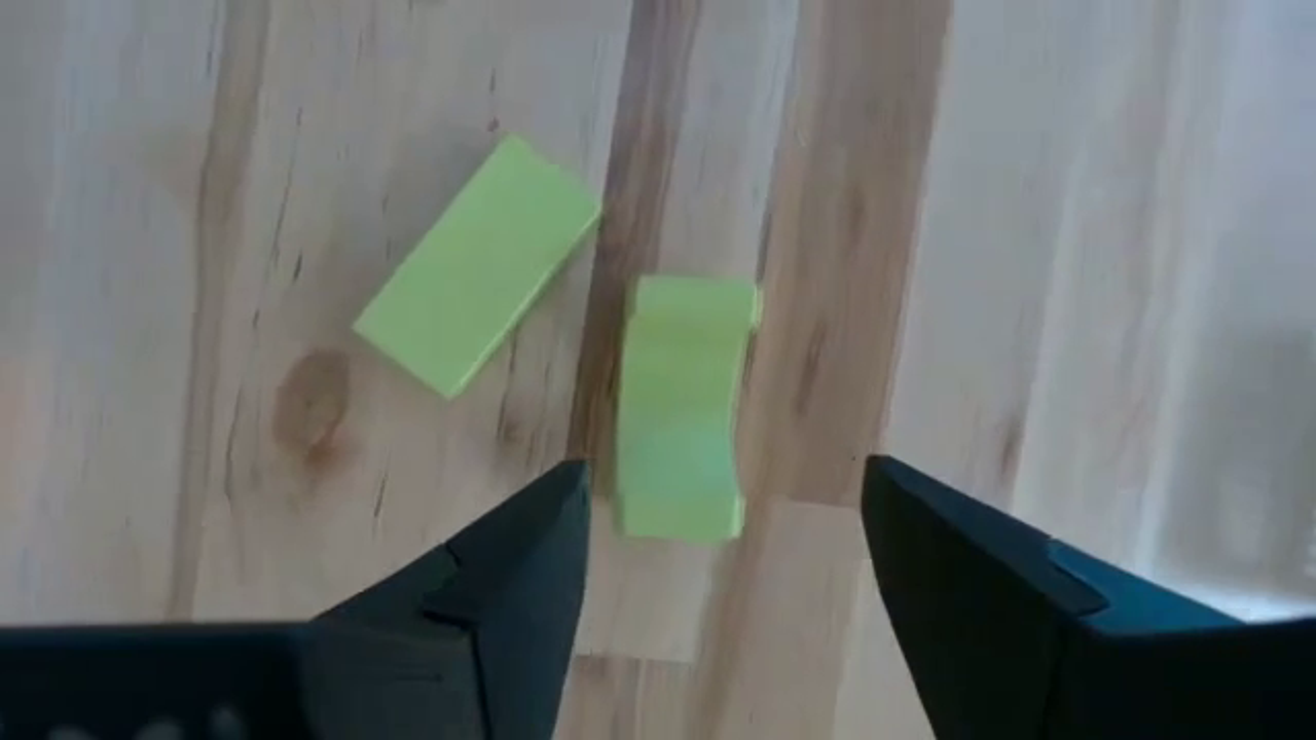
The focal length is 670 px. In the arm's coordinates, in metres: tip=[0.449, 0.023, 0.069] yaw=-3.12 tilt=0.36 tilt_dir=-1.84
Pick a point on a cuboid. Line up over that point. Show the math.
Cuboid: pixel (478, 268)
Spot straight below the gripper: (692, 447)
Offset right in the picture ≈ -0.052 m
Offset up in the picture ≈ 0.043 m
Picture right, in the arm's axes = (cos(yaw), sin(yaw)) = (cos(-3.12), sin(-3.12)) = (-1.000, -0.022)
Picture up, in the arm's axes = (-sin(yaw), cos(yaw)) = (0.022, -1.000)
Move = offset right · picture right + offset up · picture up = -0.052 · (-1.000, -0.022) + 0.043 · (0.022, -1.000) = (0.053, -0.042) m
Target = tip + move = (0.449, 0.023) + (0.053, -0.042) = (0.502, -0.019) m
Distance to move = √(0.053² + (-0.042)²) = 0.068 m
Lined up already (within 0.02 m)? 0.068 ≥ 0.02, so no
